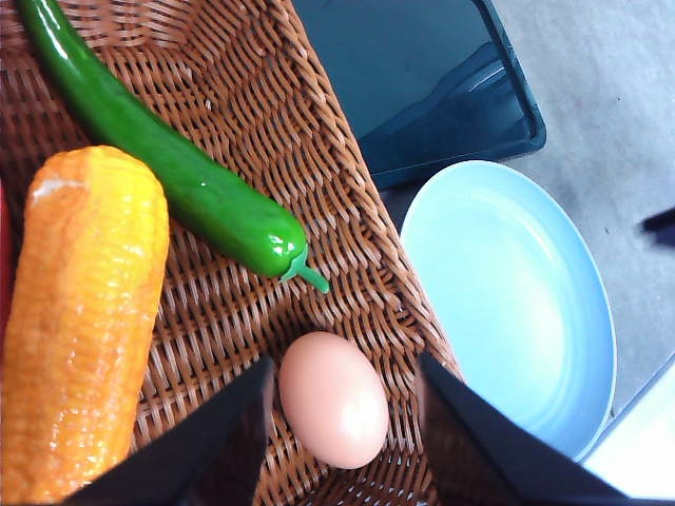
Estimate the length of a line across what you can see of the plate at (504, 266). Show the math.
Real size ≈ 20.8 cm
Opposite edges: (457, 164), (588, 448)
Size in pixels = √((588 − 457)² + (448 − 164)²) = 313 px
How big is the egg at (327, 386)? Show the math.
Real size ≈ 6.0 cm
Opposite edges: (302, 336), (365, 463)
Size in pixels = √((365 − 302)² + (463 − 336)²) = 142 px
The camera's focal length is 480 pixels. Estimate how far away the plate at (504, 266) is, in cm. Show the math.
Distance from the camera = focal length × real size ÷ size in pixels = 480 × 20.8 ÷ 313 = 31.9 cm
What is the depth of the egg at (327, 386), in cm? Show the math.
Distance from the camera = focal length × real size ÷ size in pixels = 480 × 6.0 ÷ 142 = 20.3 cm
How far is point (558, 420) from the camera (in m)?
0.333
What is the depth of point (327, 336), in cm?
21.8
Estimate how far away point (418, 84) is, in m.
0.358
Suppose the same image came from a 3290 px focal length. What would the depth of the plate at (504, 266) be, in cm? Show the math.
Distance from the camera = focal length × real size ÷ size in pixels = 3290 × 20.8 ÷ 313 = 218.6 cm
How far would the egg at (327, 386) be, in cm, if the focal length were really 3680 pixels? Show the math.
Distance from the camera = focal length × real size ÷ size in pixels = 3680 × 6.0 ÷ 142 = 155.5 cm
